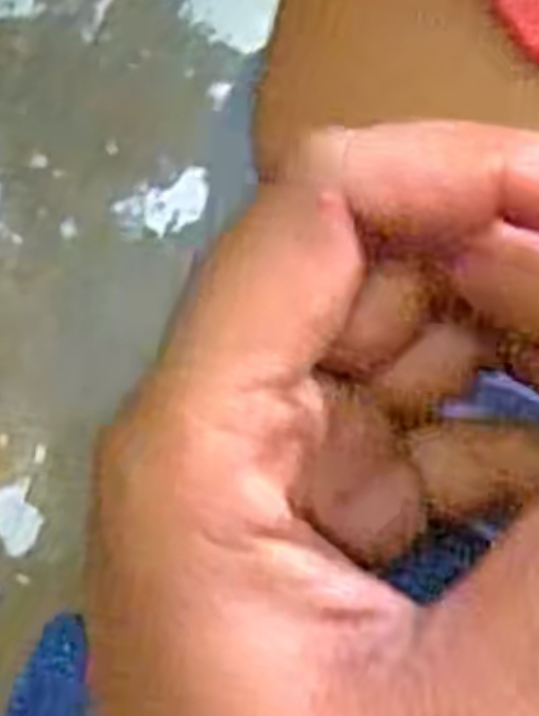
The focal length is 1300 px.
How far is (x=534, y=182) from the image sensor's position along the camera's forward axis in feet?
0.533

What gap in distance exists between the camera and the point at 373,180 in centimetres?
15.9

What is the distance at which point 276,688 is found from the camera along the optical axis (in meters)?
0.168

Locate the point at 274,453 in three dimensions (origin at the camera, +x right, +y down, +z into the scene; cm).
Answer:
(0.1, 1.2, 16.6)

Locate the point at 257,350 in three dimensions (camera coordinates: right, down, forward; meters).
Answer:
(-0.001, -0.001, 0.161)

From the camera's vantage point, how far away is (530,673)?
16.7cm

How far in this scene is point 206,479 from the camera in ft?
0.535

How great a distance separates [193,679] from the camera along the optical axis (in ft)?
0.555

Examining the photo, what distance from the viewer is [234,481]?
0.163 metres

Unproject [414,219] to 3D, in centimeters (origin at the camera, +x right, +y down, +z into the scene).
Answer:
(1.8, -1.7, 16.2)

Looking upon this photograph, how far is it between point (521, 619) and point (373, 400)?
0.043 metres

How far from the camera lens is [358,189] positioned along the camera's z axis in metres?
0.159

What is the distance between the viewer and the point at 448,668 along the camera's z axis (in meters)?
0.167
